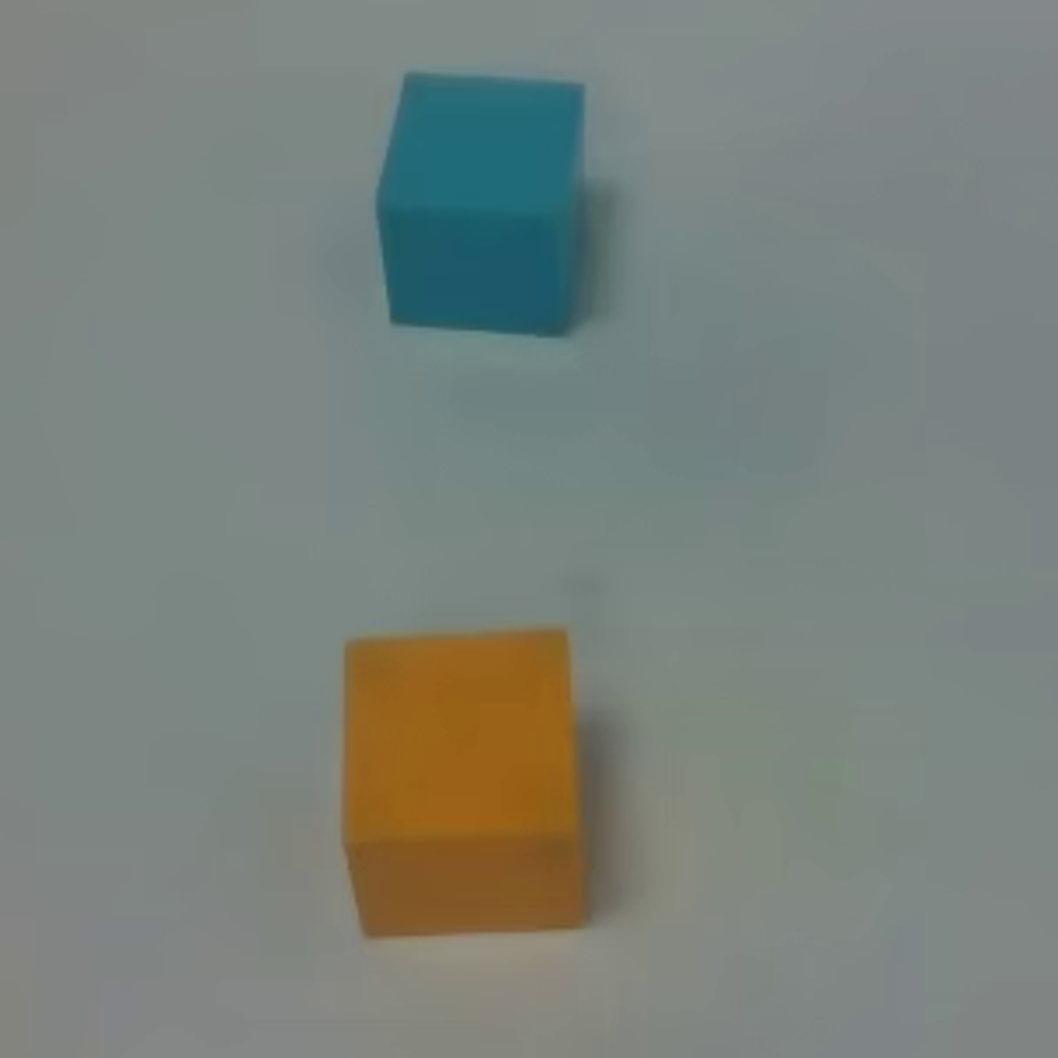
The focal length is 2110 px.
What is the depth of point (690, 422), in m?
0.457
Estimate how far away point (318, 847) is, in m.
0.392
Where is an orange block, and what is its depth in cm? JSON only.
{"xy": [461, 767], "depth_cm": 36.4}
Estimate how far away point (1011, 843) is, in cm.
39.3
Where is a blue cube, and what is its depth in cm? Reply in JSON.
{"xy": [485, 151], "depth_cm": 45.5}
